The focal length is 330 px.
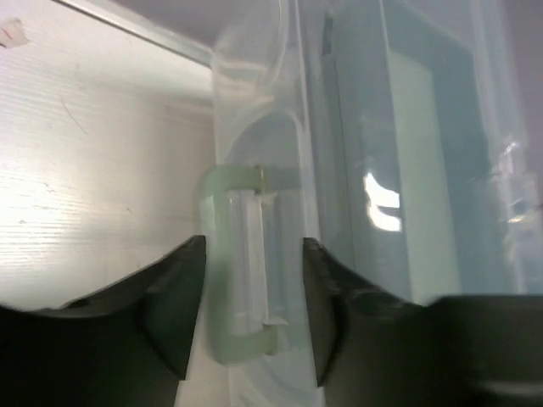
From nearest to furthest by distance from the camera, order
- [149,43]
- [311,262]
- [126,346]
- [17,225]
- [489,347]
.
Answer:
[489,347] → [126,346] → [311,262] → [17,225] → [149,43]

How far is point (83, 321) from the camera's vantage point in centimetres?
5.1

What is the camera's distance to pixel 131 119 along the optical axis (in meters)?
0.358

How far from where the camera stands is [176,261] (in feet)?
0.359

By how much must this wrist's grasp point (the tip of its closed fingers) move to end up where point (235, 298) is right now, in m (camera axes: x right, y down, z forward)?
(-0.009, 0.028, 0.014)

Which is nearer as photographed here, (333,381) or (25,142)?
(333,381)

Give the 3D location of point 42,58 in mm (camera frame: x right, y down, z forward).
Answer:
(-209, -139, 310)

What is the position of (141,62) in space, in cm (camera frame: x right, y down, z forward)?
(-14.0, -16.3, 37.4)

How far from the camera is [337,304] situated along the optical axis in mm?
75

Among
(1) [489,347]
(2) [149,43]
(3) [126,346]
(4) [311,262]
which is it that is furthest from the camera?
(2) [149,43]

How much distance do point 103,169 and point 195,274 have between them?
0.848 ft

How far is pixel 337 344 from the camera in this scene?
0.071 metres

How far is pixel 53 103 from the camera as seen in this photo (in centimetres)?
31.2

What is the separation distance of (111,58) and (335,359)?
384 mm

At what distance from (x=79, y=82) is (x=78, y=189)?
108 mm

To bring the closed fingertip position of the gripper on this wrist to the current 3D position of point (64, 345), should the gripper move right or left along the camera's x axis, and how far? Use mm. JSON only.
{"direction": "left", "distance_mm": 25}

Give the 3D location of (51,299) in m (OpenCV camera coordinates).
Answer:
(-0.189, 0.082, 0.292)

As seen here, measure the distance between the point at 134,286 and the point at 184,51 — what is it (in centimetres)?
39.5

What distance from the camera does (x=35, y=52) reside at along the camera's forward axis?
30.7 centimetres

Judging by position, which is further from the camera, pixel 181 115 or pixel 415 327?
pixel 181 115

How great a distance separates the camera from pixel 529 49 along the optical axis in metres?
0.446

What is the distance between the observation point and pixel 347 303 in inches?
2.92

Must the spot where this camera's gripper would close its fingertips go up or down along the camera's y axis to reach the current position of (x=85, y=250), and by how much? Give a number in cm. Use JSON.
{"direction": "down", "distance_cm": 2.5}

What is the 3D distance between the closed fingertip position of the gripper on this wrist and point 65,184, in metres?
0.246

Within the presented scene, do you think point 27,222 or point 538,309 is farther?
point 27,222

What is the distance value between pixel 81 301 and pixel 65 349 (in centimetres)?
2.9

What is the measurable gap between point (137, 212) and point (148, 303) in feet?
0.964
